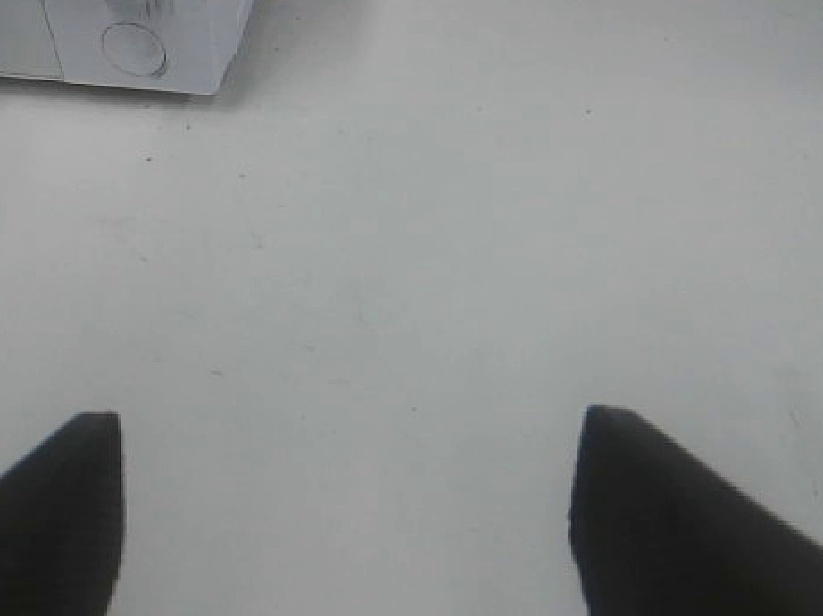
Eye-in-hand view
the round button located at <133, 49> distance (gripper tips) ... 43.0 cm
